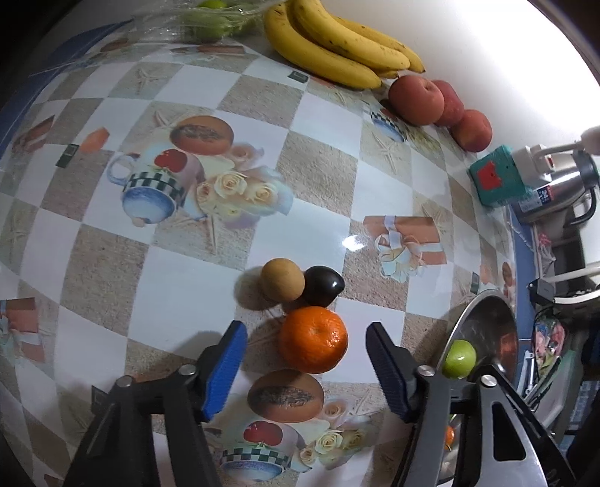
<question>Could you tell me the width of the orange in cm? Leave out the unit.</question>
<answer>3.8</answer>
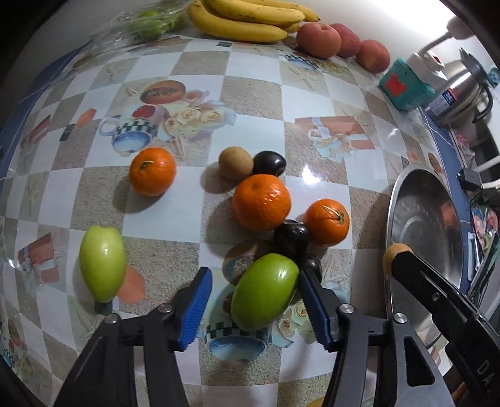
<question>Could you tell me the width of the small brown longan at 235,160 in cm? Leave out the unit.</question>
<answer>2.6</answer>
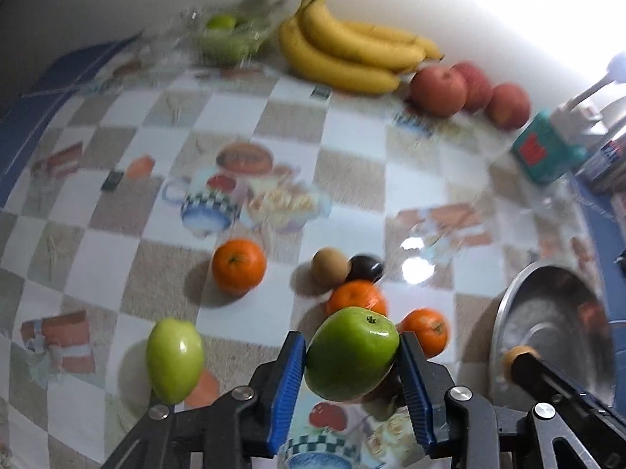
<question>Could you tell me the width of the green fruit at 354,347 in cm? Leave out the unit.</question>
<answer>3.3</answer>
